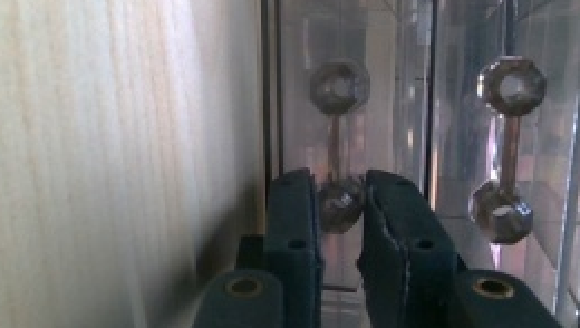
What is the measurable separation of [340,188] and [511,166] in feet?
0.104

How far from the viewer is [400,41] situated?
8.9 cm

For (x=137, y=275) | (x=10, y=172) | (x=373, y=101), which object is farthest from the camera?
(x=373, y=101)

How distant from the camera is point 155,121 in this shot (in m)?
0.065

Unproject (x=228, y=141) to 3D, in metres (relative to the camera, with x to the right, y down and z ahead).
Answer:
(-0.011, -0.004, 0.086)

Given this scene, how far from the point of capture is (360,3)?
89 millimetres

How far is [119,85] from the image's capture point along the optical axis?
0.064 metres

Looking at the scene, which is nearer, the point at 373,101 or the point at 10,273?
the point at 10,273

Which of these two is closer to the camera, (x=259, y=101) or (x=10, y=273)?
(x=10, y=273)

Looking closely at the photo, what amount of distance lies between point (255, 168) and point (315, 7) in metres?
0.033

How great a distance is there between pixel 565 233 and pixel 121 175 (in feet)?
0.259

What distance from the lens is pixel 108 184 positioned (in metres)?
0.064

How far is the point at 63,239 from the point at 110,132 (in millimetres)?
15

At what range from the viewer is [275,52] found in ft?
0.313

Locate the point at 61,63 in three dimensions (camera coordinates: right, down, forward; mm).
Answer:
(-26, -11, 55)

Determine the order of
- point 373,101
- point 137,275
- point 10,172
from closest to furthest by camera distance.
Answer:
point 10,172 → point 137,275 → point 373,101

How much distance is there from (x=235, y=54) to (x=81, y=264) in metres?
0.049

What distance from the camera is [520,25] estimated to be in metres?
0.087

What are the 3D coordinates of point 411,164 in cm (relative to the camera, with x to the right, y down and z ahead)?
(2.4, 0.0, 9.4)

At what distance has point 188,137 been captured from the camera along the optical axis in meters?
0.073

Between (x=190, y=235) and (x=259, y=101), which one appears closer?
(x=190, y=235)

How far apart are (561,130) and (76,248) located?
3.19 inches

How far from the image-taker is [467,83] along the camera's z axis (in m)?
0.087
